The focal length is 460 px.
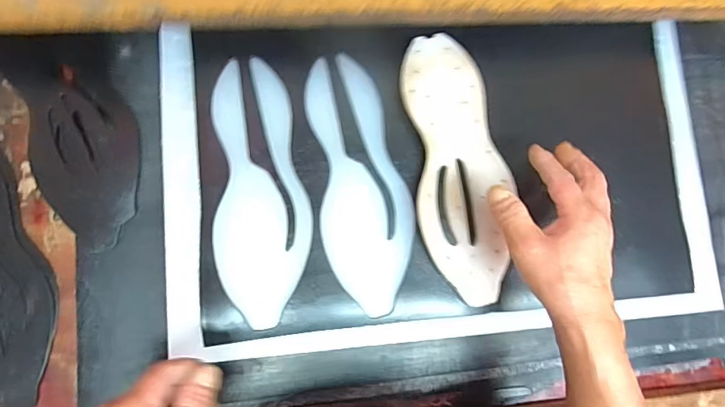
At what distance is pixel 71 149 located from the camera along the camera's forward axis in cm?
47.8

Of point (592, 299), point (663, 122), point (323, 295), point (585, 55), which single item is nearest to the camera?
point (592, 299)

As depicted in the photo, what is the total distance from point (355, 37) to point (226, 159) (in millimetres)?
190

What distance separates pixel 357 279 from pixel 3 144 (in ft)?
1.296

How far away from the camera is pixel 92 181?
1.566 feet

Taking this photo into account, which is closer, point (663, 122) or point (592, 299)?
point (592, 299)

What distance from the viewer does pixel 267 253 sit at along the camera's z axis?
0.468 metres

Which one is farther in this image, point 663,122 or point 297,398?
point 663,122

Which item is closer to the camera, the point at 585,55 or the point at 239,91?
the point at 239,91

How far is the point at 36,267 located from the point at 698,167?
2.388 feet

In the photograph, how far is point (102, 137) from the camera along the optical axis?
1.574 feet

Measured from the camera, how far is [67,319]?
468 millimetres

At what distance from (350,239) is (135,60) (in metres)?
0.303

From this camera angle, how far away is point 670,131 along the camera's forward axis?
540 mm

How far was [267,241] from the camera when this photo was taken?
47.0cm

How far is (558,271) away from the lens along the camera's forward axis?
36.1 centimetres

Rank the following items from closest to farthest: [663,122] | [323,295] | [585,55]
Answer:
[323,295] < [663,122] < [585,55]

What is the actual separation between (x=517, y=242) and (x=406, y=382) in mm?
212

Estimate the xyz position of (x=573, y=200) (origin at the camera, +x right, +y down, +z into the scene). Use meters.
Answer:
(0.173, -0.002, 0.376)

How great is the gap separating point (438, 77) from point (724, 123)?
1.272 ft

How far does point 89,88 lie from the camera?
48.6 centimetres

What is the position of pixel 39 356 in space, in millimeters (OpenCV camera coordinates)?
(-320, 152, 456)

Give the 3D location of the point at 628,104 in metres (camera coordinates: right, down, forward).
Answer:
(0.343, -0.128, 0.592)
